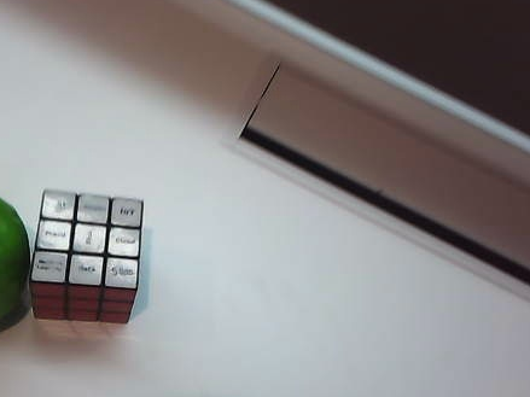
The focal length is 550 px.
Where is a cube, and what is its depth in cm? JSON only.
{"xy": [86, 261], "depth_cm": 29.7}
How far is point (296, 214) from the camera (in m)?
0.414
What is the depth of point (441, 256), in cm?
42.6
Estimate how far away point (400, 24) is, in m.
0.442
